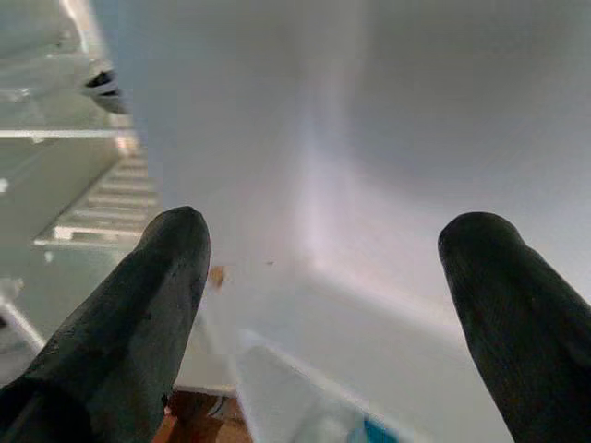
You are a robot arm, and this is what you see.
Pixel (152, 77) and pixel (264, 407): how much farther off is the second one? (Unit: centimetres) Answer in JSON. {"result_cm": 17.5}
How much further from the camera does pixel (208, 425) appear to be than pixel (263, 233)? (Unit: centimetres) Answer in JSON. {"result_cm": 58.2}
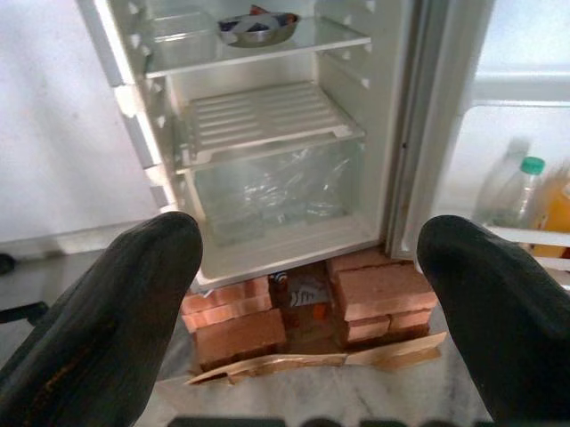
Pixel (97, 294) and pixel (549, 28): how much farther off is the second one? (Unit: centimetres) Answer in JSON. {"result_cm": 39.6}
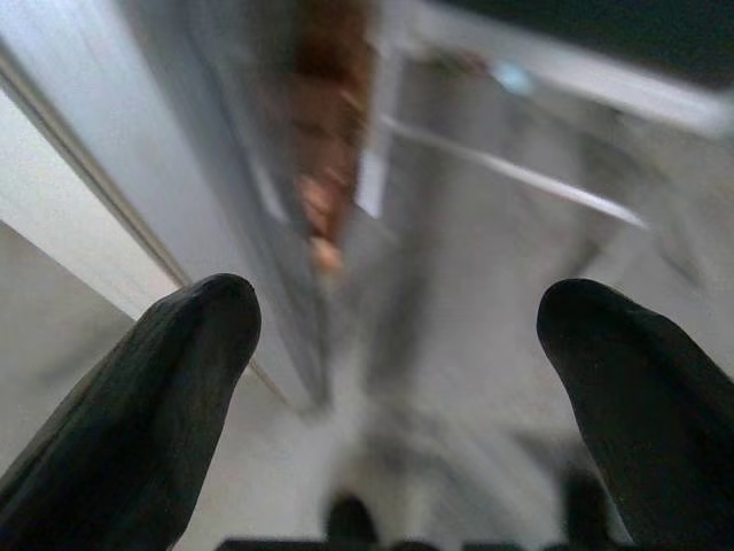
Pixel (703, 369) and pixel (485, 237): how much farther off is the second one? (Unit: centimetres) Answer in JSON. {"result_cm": 76.8}
